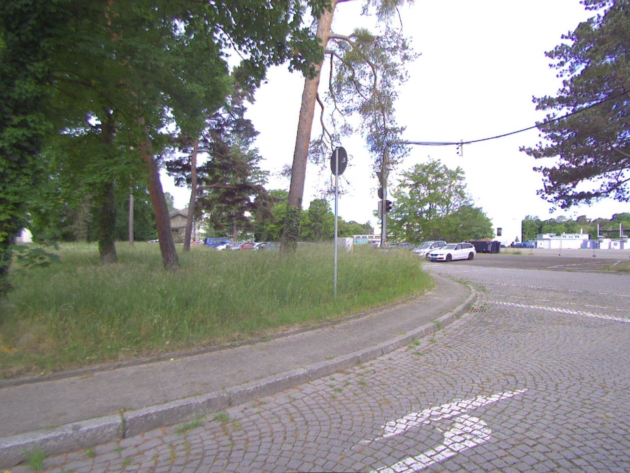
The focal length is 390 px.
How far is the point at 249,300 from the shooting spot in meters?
7.06

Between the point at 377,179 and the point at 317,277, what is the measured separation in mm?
8442

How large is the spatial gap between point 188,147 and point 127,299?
83.8 feet

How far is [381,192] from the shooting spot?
776 inches

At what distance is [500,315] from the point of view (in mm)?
8065

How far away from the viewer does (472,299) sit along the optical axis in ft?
34.7

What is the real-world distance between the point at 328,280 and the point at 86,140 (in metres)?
14.0

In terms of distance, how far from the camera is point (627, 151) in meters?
22.1

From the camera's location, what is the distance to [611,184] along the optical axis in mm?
26660

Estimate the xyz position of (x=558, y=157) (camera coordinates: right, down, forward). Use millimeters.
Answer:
(16511, -5118, 25793)

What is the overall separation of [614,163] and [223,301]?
31.8m

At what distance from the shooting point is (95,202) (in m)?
15.2

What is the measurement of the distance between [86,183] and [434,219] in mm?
33499

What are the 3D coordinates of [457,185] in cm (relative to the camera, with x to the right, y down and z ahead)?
(1660, -572, 4462)

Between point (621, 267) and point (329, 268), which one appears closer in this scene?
point (329, 268)

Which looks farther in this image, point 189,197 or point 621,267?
point 189,197

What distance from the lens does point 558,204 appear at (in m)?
29.6

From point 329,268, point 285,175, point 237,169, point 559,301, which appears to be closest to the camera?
point 329,268

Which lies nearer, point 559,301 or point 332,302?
point 332,302

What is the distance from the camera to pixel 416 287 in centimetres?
1093

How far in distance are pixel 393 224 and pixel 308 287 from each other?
3446 cm

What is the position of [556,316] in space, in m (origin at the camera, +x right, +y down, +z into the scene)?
(4.93, 1.57, 7.73)

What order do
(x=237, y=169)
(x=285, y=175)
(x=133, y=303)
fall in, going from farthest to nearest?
(x=237, y=169) → (x=285, y=175) → (x=133, y=303)
